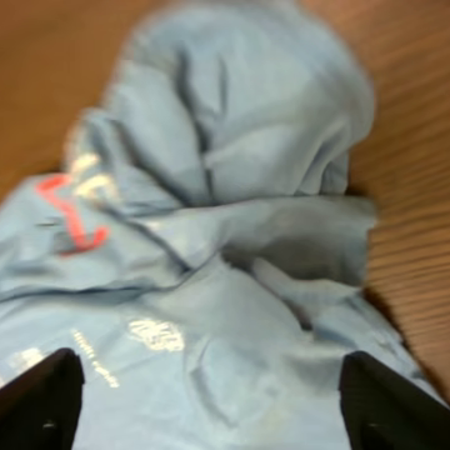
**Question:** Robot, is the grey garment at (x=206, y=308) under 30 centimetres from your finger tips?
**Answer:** yes

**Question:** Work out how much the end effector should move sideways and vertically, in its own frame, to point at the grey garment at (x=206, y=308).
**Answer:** 0.4 centimetres left; 11.6 centimetres down

